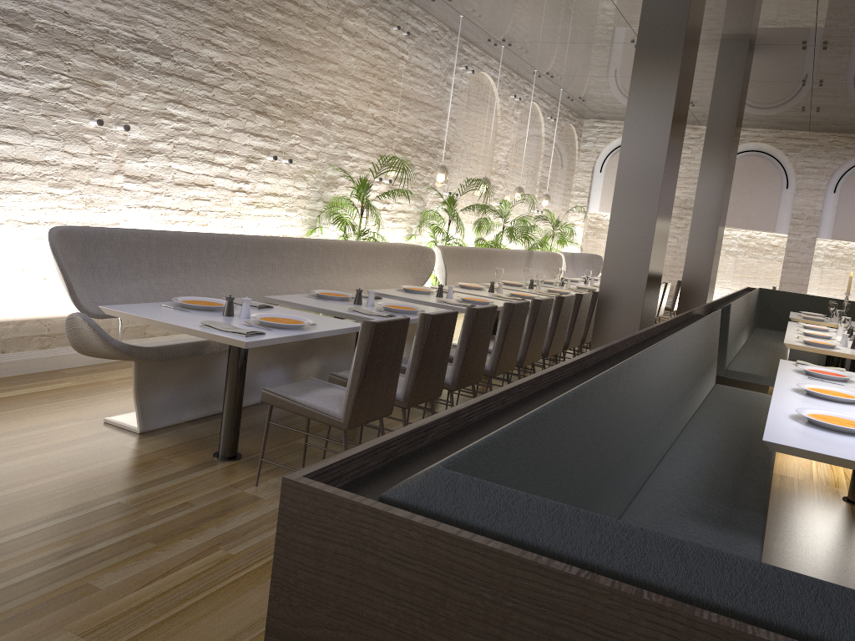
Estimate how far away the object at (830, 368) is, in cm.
467.4
